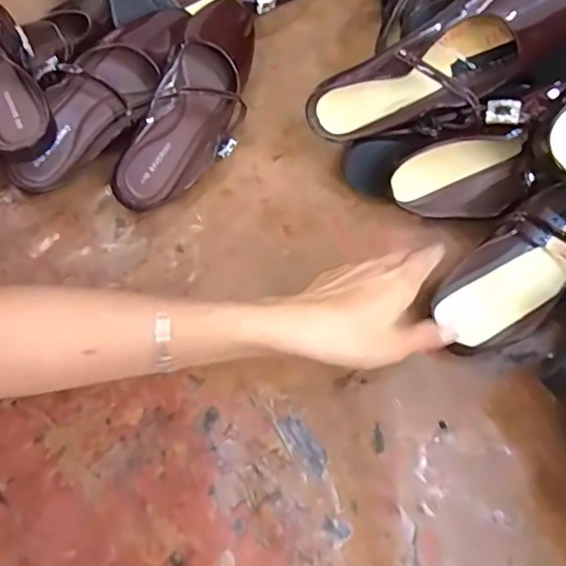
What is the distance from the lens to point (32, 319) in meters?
0.333

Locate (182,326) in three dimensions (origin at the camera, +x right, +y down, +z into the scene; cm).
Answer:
(-6.4, 2.4, 36.0)

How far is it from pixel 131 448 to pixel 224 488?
7.5cm

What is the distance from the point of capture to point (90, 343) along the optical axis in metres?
0.342

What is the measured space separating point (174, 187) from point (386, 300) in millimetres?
231

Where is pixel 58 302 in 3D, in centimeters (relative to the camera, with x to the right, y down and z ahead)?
(-13.6, 1.0, 34.2)

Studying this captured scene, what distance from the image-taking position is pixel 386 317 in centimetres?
38.4

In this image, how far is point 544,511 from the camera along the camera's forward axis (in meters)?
0.444

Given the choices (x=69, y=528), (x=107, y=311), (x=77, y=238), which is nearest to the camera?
(x=107, y=311)

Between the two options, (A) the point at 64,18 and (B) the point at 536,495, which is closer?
(B) the point at 536,495

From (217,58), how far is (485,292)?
1.077ft

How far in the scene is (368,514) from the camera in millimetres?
437

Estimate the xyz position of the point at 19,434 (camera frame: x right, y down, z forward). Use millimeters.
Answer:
(-202, 111, 448)

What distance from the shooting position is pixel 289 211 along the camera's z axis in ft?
1.723

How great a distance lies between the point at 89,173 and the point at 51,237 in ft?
0.228

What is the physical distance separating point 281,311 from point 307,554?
176mm

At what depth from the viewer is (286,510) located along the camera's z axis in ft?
1.435

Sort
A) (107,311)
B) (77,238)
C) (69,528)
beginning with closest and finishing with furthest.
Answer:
(107,311)
(69,528)
(77,238)

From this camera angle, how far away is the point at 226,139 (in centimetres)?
53.6

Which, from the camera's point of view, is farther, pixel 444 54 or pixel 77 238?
pixel 77 238

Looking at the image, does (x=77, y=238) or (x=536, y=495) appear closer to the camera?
(x=536, y=495)

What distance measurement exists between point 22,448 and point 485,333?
0.365 meters

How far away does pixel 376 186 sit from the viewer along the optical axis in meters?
0.512
